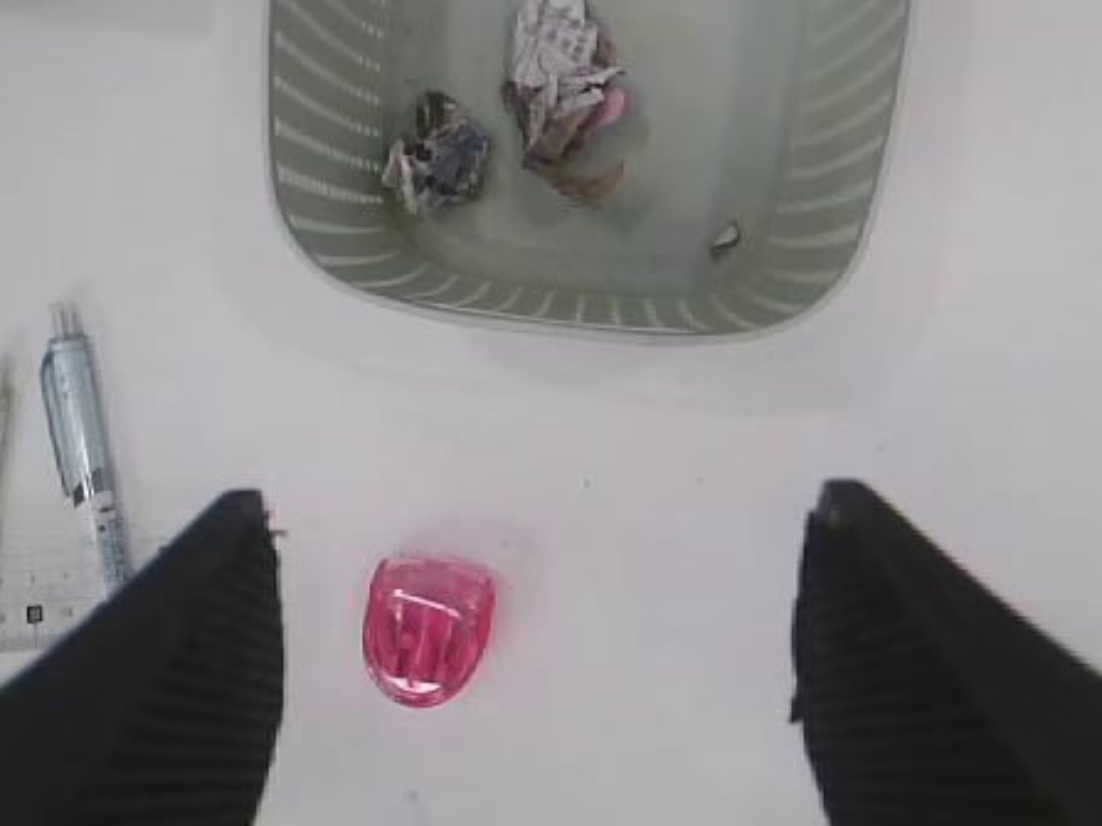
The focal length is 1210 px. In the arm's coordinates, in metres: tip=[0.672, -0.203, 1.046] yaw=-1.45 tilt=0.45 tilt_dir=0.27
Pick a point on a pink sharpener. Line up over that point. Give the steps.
Pink sharpener: pixel (427, 627)
Spot straight below the gripper: (577, 366)
Offset right in the image ≈ -0.044 m
Offset up in the image ≈ -0.075 m
Image right, in the arm's axes = (cos(yaw), sin(yaw)) = (cos(-1.45), sin(-1.45)) = (0.121, -0.993)
Image up, in the arm's axes = (-sin(yaw), cos(yaw)) = (0.993, 0.121)
Move = offset right × image right + offset up × image up = -0.044 × (0.121, -0.993) + (-0.075) × (0.993, 0.121) = (-0.080, 0.035) m
New position = tip + move = (0.672, -0.203) + (-0.080, 0.035) = (0.592, -0.168) m
Distance to move = √((-0.080)² + 0.035²) = 0.087 m
Lined up already (within 0.02 m)? 0.087 ≥ 0.02, so no
